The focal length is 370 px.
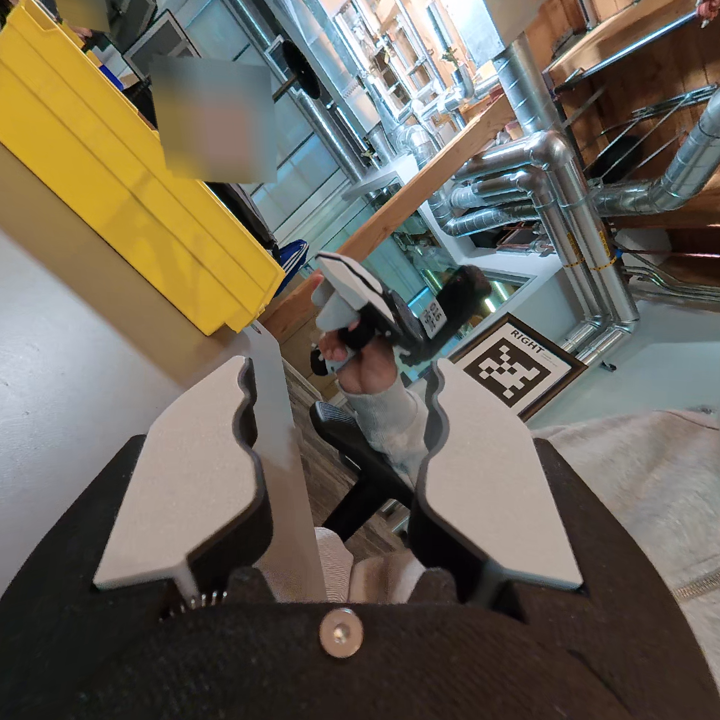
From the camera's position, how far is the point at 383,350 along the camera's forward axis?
39.2 cm

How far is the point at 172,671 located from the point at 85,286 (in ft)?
0.906

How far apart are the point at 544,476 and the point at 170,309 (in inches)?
13.99

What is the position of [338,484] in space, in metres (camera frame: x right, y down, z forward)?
(-0.158, 0.939, 2.655)

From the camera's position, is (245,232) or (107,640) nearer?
(107,640)

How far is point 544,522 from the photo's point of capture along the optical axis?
0.068 m

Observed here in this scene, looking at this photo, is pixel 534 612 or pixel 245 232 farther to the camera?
pixel 245 232

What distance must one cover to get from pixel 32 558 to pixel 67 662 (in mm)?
22

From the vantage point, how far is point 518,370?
3.081 ft

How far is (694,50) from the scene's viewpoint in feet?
7.813

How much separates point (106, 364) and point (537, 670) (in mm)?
229

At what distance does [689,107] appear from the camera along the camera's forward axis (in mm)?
2600

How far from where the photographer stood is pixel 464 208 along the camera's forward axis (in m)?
4.035

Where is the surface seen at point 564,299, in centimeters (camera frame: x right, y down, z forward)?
(179.2, -50.5, 332.9)

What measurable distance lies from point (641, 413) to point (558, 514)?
43.0 centimetres

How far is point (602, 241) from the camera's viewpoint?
102.76 inches

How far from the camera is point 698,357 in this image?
8.492 feet

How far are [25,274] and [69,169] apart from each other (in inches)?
7.23

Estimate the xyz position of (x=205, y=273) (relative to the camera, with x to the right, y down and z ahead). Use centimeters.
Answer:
(-15.0, -8.1, 35.6)

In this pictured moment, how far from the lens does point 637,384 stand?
269.7cm
